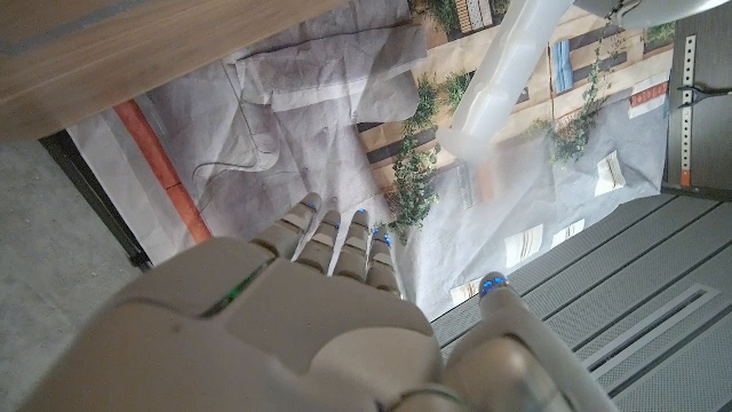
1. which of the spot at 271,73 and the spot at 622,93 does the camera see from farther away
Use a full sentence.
From the camera's viewpoint, the farther of the spot at 271,73 and the spot at 622,93 is the spot at 622,93.
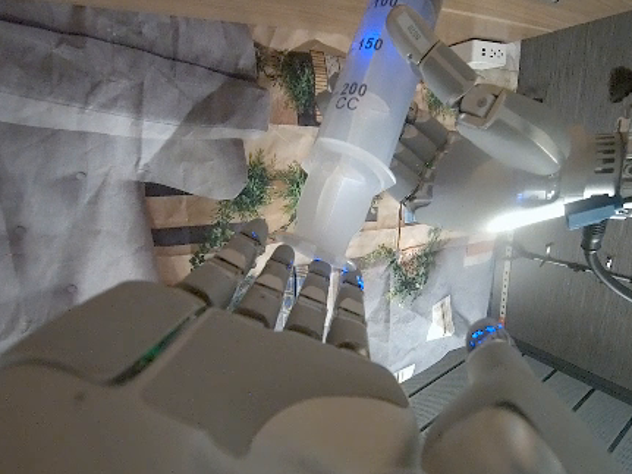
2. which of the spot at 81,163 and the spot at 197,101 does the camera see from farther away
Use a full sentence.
From the camera's viewpoint, the farther of the spot at 81,163 and the spot at 197,101 is the spot at 197,101.
